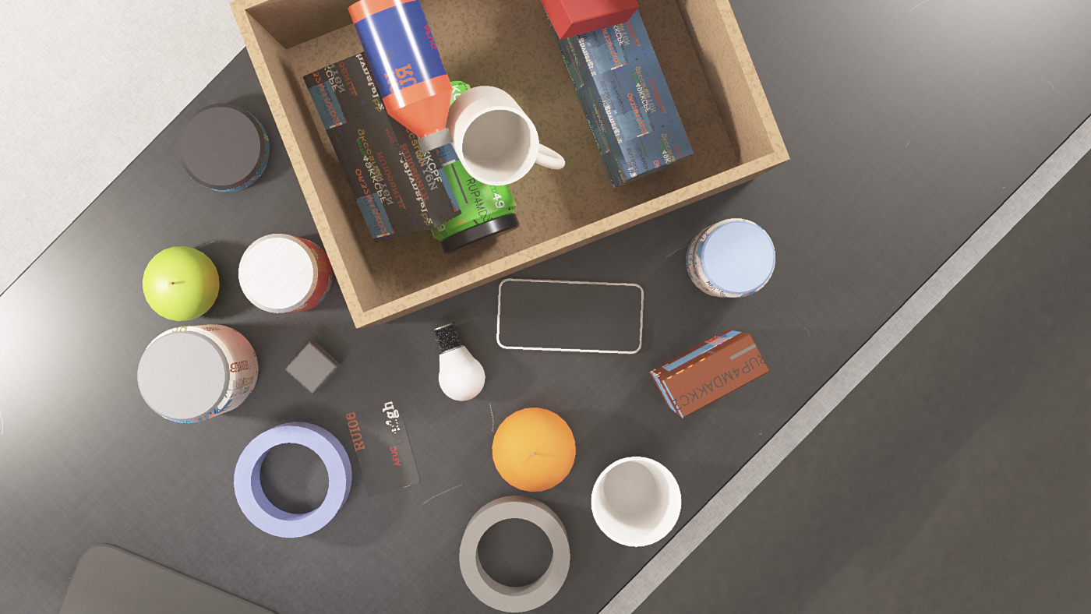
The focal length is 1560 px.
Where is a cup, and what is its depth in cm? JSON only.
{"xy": [636, 501], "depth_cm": 156.2}
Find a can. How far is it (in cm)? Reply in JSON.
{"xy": [224, 147], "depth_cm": 152.7}
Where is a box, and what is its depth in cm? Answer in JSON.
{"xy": [379, 153], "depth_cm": 145.8}
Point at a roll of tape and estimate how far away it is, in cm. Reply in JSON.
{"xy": [260, 503], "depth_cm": 152.7}
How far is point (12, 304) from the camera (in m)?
1.563
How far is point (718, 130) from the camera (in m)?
1.560
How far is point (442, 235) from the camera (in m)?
1.495
